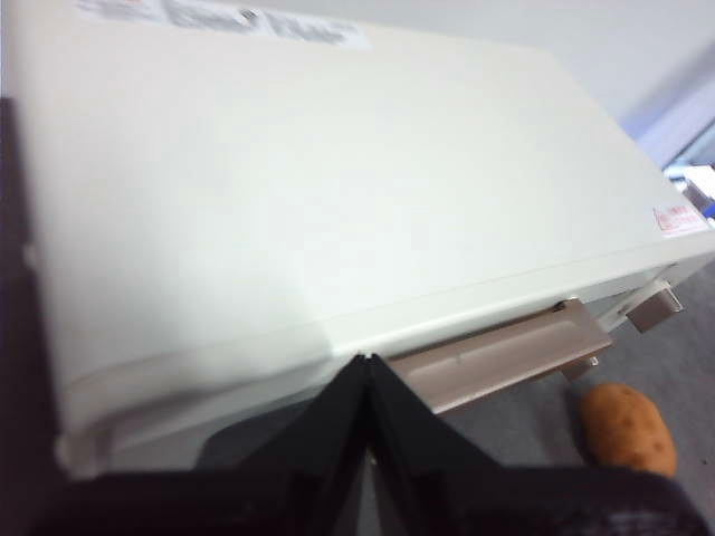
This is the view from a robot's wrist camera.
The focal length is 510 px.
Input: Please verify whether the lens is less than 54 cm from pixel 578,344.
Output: yes
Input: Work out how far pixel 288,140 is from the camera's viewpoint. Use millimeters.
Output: I'd say 226 mm.
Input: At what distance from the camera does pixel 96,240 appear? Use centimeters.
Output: I'd estimate 16.0 cm.
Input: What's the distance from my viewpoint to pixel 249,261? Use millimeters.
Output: Around 176 mm.
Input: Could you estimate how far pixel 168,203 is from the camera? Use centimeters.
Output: The depth is 17.9 cm.
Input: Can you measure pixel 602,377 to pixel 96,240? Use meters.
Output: Around 0.486 m, point to point.
